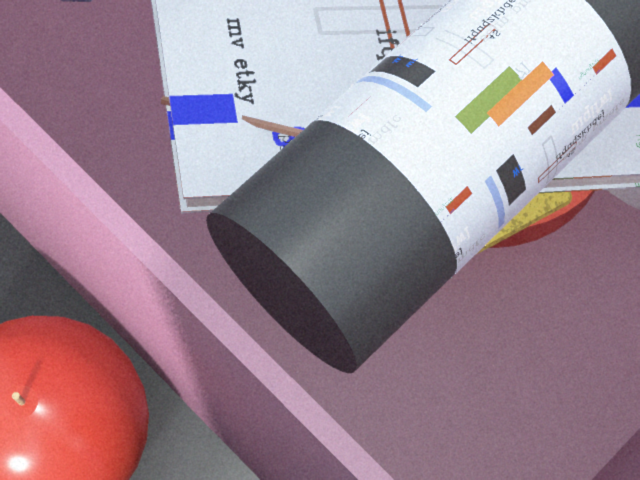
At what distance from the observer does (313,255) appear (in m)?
0.331

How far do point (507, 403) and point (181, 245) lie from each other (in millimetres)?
150

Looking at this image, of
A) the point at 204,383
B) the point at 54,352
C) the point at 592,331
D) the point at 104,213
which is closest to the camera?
the point at 104,213

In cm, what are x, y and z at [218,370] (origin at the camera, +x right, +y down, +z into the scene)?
(-2.8, 3.6, 35.0)

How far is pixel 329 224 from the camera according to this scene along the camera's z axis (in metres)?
0.334

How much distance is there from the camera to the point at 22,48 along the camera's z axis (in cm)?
56.7

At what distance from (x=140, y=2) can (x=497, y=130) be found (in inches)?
10.69

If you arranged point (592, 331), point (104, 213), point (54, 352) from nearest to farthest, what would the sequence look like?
point (104, 213)
point (54, 352)
point (592, 331)

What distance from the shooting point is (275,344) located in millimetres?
526

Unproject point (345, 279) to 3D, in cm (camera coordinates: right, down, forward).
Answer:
(0.7, 1.0, 33.3)

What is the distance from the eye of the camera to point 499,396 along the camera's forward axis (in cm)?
52.0

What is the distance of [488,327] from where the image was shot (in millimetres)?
529

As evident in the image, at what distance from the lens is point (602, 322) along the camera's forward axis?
0.530 m

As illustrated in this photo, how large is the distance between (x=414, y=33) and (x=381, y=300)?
83 mm

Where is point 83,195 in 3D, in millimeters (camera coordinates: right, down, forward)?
(-58, -11, 315)

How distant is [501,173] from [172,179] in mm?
227

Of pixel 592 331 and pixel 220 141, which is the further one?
pixel 592 331

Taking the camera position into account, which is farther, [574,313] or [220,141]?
[574,313]

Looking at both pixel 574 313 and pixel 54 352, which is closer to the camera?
pixel 54 352

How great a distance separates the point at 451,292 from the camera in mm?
534

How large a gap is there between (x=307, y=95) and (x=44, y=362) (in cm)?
13.4

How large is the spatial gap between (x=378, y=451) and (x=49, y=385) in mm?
138

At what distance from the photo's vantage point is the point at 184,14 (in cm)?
43.0
